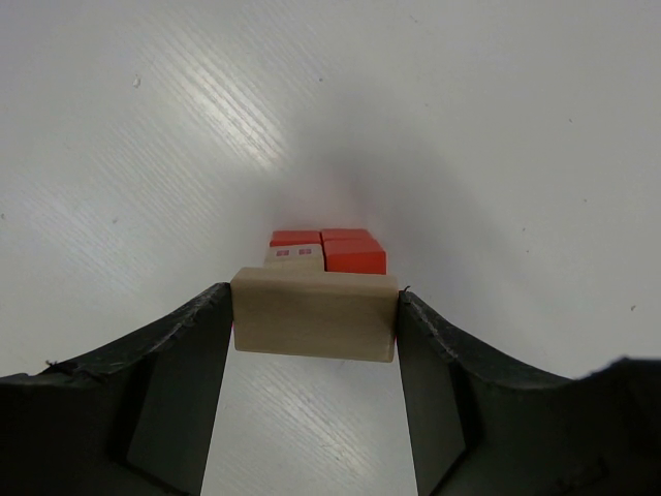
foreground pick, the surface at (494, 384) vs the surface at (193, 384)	the surface at (494, 384)
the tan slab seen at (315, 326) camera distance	15cm
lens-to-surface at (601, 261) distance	28cm
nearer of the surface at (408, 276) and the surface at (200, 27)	the surface at (200, 27)
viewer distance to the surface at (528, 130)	25cm
